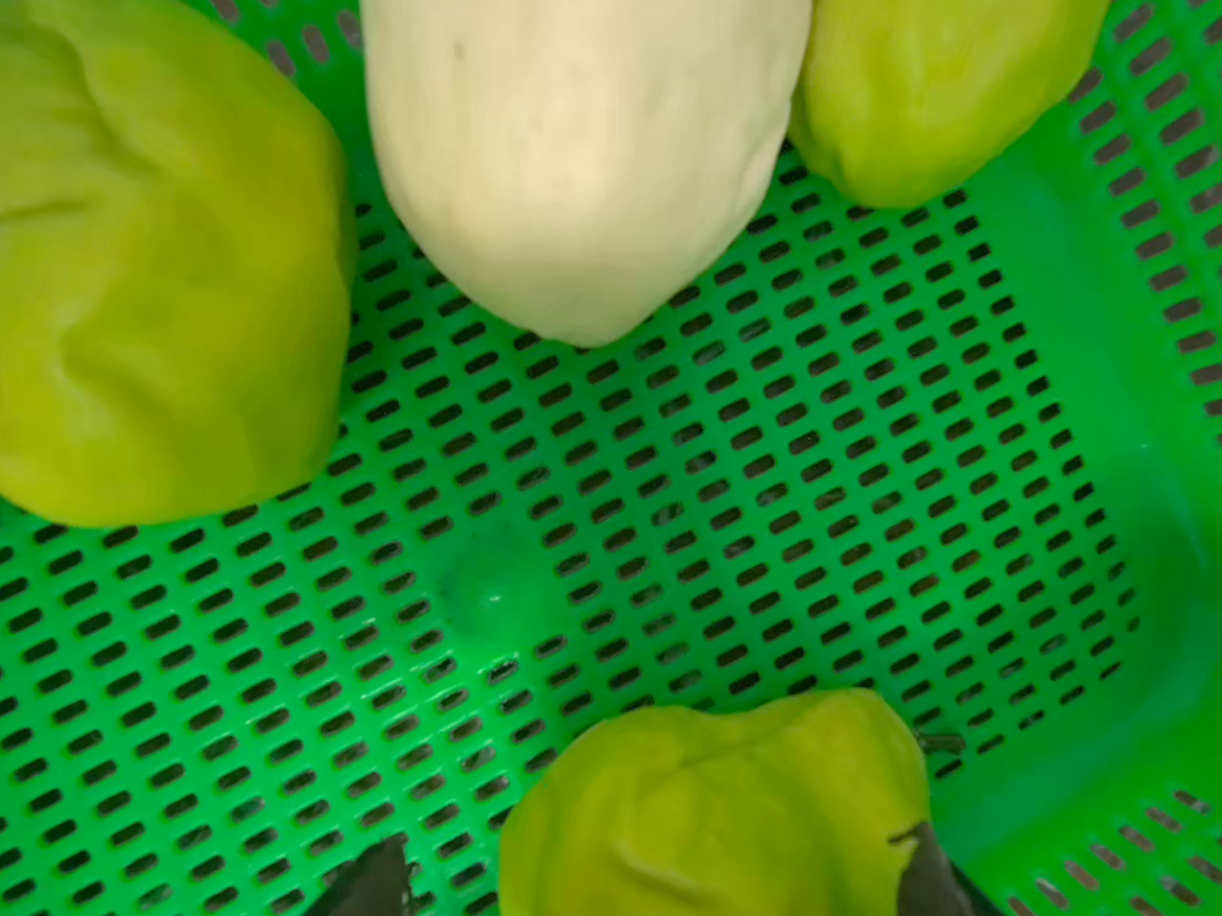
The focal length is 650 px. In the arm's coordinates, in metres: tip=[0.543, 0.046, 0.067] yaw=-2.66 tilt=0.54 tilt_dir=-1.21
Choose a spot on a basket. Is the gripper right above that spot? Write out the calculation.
Basket: at (1117, 454)
Where the gripper would land: (649, 872)
Error right in the picture ≈ 0.113 m
Error up in the picture ≈ 0.066 m
Picture right, in the arm's axes = (cos(yaw), sin(yaw)) = (cos(-2.66), sin(-2.66)) = (-0.886, -0.463)
Picture up, in the arm's axes = (-sin(yaw), cos(yaw)) = (0.463, -0.886)
Move = error right × picture right + error up × picture up = 0.113 × (-0.886, -0.463) + 0.066 × (0.463, -0.886) = (-0.070, -0.111) m
Target = tip + move = (0.543, 0.046) + (-0.070, -0.111) = (0.473, -0.065) m
Distance to move = √((-0.070)² + (-0.111)²) = 0.131 m
Lined up (within 0.02 m)? 0.131 ≥ 0.02, so no
